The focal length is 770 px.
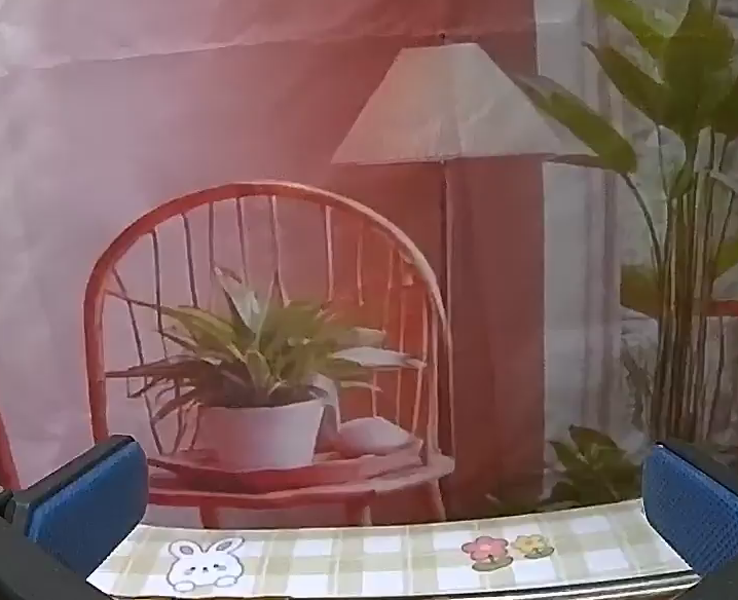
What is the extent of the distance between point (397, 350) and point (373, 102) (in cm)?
27.5

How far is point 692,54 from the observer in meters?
0.784

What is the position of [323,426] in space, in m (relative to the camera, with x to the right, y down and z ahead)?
(-0.053, 0.147, 0.881)

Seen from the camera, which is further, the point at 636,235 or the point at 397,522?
the point at 397,522

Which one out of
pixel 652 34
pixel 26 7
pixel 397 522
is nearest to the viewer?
pixel 26 7

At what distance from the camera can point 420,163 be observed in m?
0.799

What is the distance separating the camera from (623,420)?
0.909 m

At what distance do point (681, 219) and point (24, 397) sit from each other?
795 millimetres

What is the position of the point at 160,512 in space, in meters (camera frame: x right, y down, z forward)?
(-0.255, 0.261, 0.897)

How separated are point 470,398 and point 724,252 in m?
0.352

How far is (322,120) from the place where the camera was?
30.62 inches

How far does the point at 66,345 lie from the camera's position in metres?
0.825

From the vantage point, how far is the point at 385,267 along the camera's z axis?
0.830 metres

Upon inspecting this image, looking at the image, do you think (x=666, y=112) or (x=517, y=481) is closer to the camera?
(x=666, y=112)

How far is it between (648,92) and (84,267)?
0.650 meters

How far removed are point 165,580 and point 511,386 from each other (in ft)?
1.473

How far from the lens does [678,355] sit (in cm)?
88.6

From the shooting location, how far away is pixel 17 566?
0.077 m

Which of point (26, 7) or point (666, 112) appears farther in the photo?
point (666, 112)

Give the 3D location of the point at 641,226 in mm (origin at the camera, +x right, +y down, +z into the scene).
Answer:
(311, -82, 838)

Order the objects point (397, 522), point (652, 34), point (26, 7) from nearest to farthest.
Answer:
point (26, 7), point (652, 34), point (397, 522)

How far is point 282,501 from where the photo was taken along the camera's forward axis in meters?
0.904

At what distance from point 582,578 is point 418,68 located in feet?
1.710
